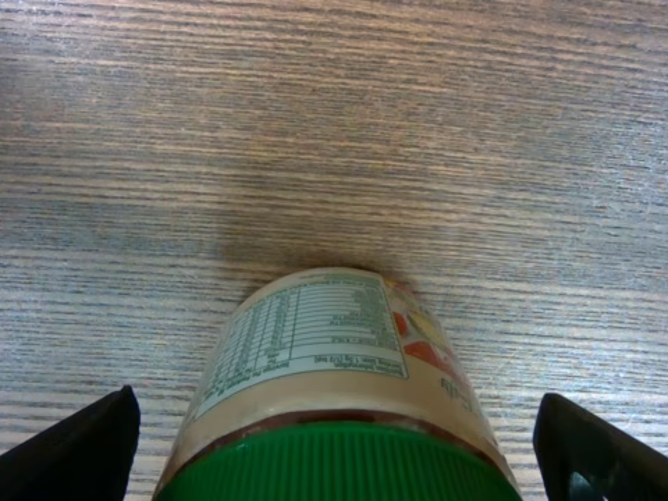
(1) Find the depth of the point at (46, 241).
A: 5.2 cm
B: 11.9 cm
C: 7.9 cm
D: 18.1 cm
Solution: B: 11.9 cm
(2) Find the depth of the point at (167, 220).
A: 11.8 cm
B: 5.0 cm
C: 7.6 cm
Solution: A: 11.8 cm
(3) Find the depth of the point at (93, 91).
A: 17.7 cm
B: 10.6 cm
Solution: B: 10.6 cm
